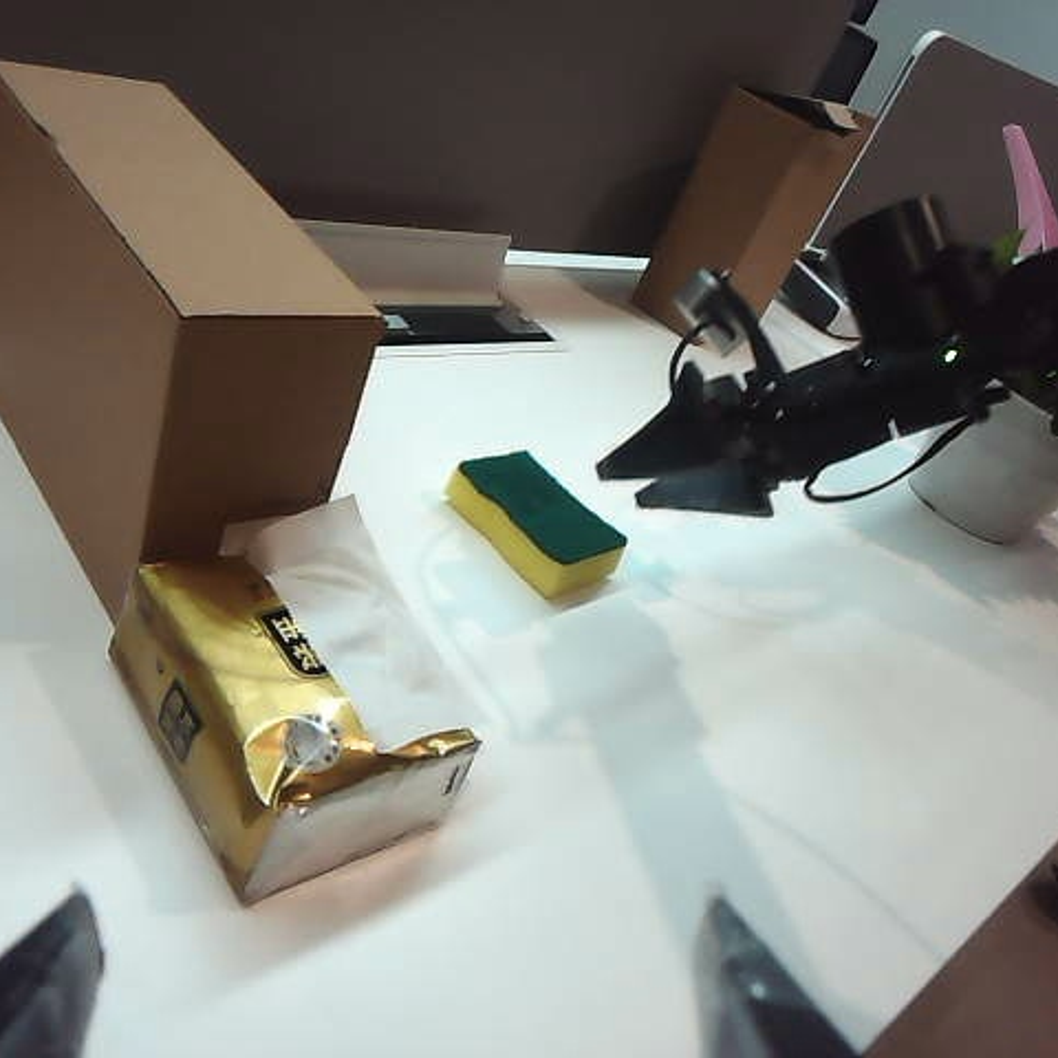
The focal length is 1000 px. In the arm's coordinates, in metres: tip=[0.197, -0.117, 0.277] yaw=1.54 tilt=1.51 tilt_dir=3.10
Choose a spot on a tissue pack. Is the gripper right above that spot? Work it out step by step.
Tissue pack: at (287, 715)
Going straight down, the gripper lands: below the image
Gap right in the image: about -0.014 m
Gap up in the image: about 0.223 m
Image right, in the arm's axes = (cos(yaw), sin(yaw)) = (cos(1.54), sin(1.54)) = (0.031, 1.000)
Image up, in the arm's axes = (-sin(yaw), cos(yaw)) = (-1.000, 0.031)
Move = gap right * image right + gap up * image up = -0.014 * (0.031, 1.000) + 0.223 * (-1.000, 0.031) = (-0.223, -0.007) m
Target = tip + move = (0.197, -0.117) + (-0.223, -0.007) = (-0.026, -0.124) m
Length of the move = sqrt((-0.223)^2 + (-0.007)^2) = 0.223 m
Lined up (within 0.02 m)? 0.223 >= 0.02, so no
